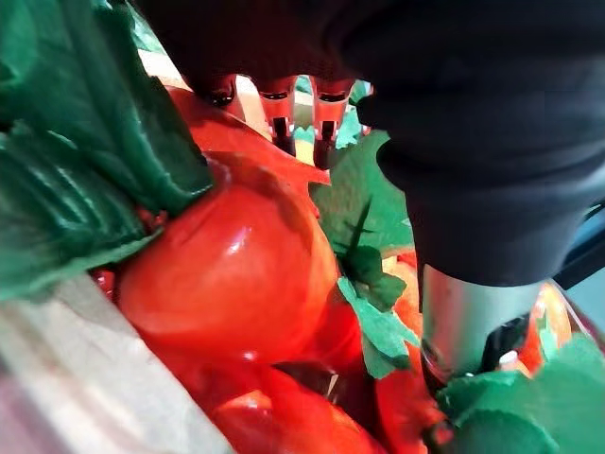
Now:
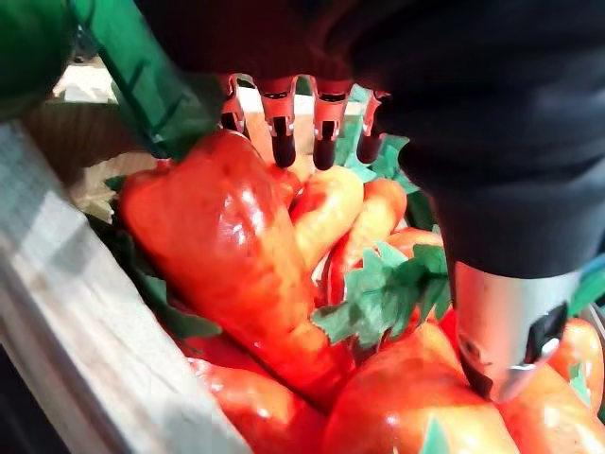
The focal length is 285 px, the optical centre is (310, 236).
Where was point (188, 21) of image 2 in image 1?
on the gripper
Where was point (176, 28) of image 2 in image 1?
on the gripper
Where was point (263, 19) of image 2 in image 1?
on the gripper
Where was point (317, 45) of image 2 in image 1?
on the gripper
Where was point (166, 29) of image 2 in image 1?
on the gripper
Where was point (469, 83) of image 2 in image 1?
on the gripper
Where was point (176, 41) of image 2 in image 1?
on the gripper
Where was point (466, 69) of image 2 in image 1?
on the gripper
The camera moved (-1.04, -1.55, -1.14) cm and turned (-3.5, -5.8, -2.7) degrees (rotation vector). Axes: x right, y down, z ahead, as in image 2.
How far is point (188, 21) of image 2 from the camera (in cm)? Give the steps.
In image 1: it moves with the camera, so can't triangulate
Depth: about 6.7 cm
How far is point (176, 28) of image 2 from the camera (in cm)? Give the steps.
In image 1: it moves with the camera, so can't triangulate
Depth: about 7.0 cm
